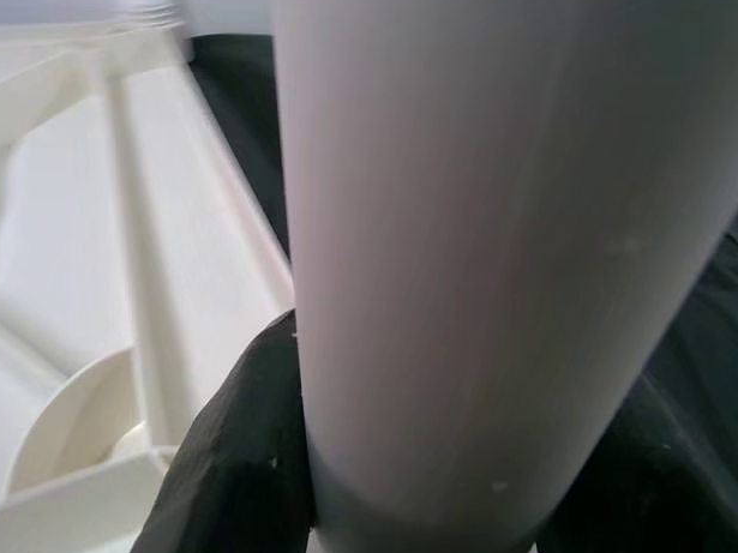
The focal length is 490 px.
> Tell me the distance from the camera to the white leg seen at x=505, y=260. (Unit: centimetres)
The camera is 4.8 cm from the white leg seen at x=505, y=260.
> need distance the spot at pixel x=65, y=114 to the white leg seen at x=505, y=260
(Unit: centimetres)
Straight line: 32.7 cm.
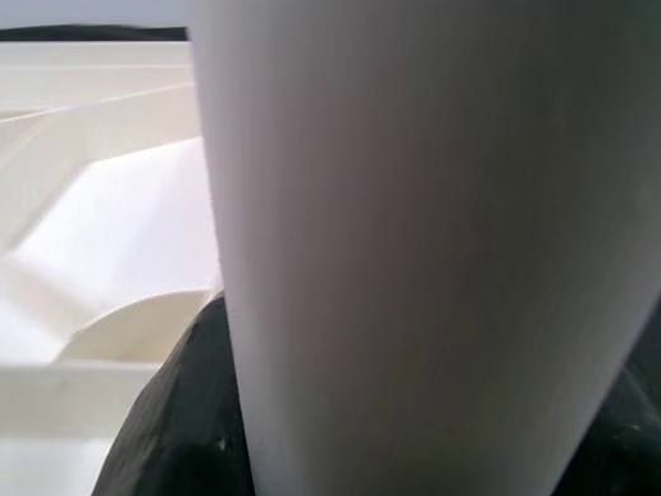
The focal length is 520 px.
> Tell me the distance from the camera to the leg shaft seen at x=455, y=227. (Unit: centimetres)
The camera is 4.9 cm from the leg shaft seen at x=455, y=227.
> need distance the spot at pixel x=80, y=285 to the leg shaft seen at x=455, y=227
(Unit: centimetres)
Straight line: 18.0 cm.
